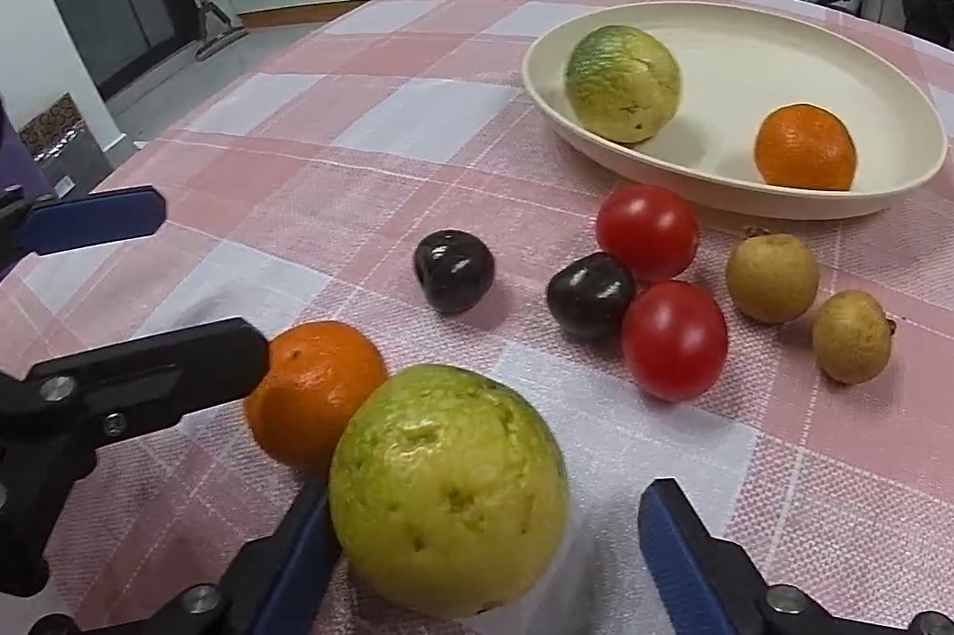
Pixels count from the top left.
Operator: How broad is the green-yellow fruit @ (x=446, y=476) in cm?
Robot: 4.3 centimetres
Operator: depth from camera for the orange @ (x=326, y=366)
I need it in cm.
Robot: 12.6 centimetres
